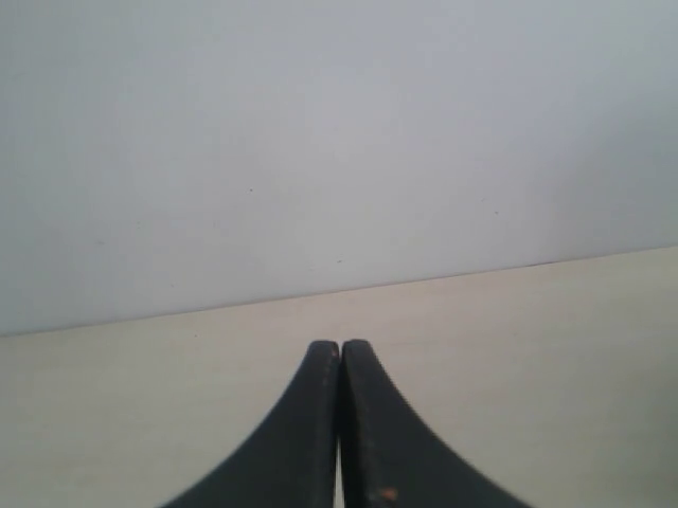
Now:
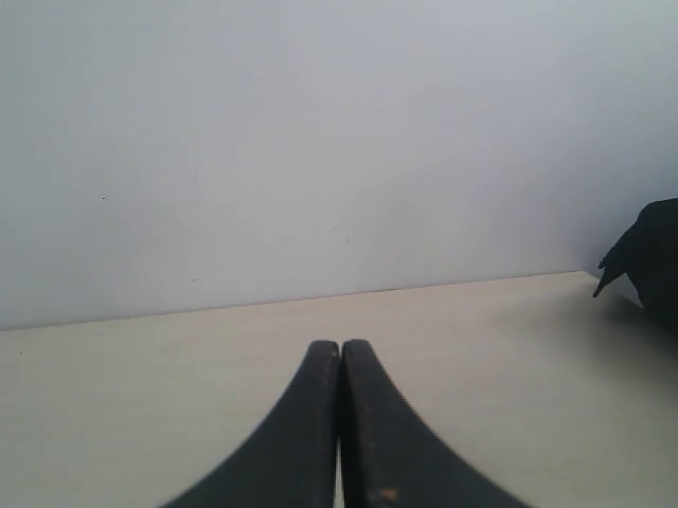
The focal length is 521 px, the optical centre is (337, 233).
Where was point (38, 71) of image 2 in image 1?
[189, 75]
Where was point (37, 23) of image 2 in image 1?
[183, 29]
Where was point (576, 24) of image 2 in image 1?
out of view
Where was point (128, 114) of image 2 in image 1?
[272, 107]
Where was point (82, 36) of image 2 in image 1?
[224, 35]
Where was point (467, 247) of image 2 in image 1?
[644, 212]
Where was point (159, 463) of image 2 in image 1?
hidden
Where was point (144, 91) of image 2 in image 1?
[285, 82]
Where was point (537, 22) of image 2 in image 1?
out of view
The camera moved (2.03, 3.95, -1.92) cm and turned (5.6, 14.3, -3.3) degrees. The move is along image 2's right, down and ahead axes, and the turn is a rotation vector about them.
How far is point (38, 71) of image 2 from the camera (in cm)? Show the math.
Match in image 1: (189, 75)
Lens distortion: small
With the camera's turn undone = (189, 75) rotated by (-5.6, -14.3, 3.3) degrees = (50, 103)
Disparity in y = 103 − 71 = 32 px
Pixels from centre = 103 − 233 = -130 px
Depth = (focal length × move down − pixels from centre × move ahead) / disparity = (521 × 3.95 − (-130) × (-1.92)) / 32 = (2057.95 − 249.6) / 32 = 1808.35 / 32 = 56.5 cm
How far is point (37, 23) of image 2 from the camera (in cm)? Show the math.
Match in image 1: (183, 29)
Lens distortion: small
With the camera's turn undone = (183, 29) rotated by (-5.6, -14.3, 3.3) degrees = (48, 54)
Disparity in y = 54 − 23 = 31 px
Pixels from centre = 54 − 233 = -179 px
Depth = (focal length × move down − pixels from centre × move ahead) / disparity = (521 × 3.95 − (-179) × (-1.92)) / 31 = (2057.95 − 343.68) / 31 = 1714.27 / 31 = 55.3 cm
